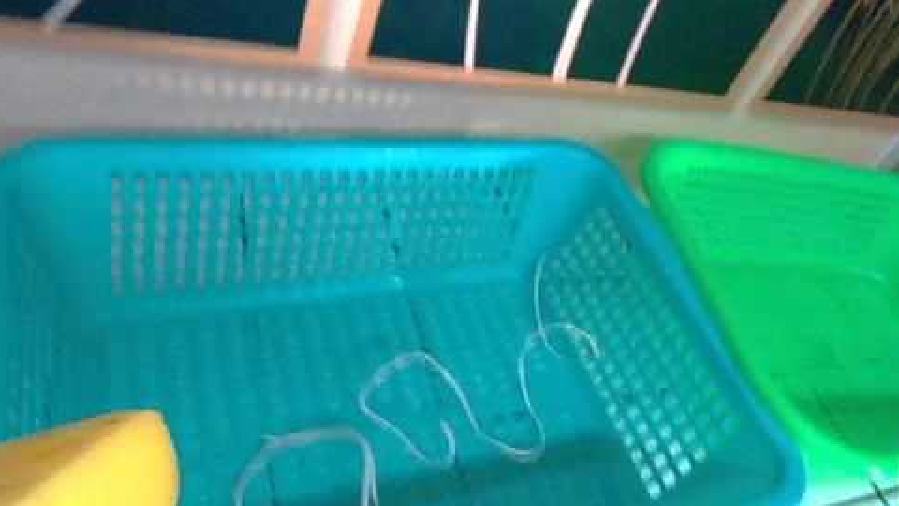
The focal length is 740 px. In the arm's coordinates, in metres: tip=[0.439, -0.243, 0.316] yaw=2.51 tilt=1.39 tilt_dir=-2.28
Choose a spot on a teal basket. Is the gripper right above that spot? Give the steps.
Teal basket: at (308, 156)
Spot straight below the gripper: below the image
Offset right in the image ≈ -0.060 m
Offset up in the image ≈ 0.276 m
Image right, in the arm's axes = (cos(yaw), sin(yaw)) = (cos(2.51), sin(2.51)) = (-0.807, 0.590)
Image up, in the arm's axes = (-sin(yaw), cos(yaw)) = (-0.590, -0.807)
Move = offset right × image right + offset up × image up = -0.060 × (-0.807, 0.590) + 0.276 × (-0.590, -0.807) = (-0.114, -0.258) m
Target = tip + move = (0.439, -0.243) + (-0.114, -0.258) = (0.325, -0.501) m
Distance to move = √((-0.114)² + (-0.258)²) = 0.282 m
Lined up (within 0.02 m)? 0.282 ≥ 0.02, so no
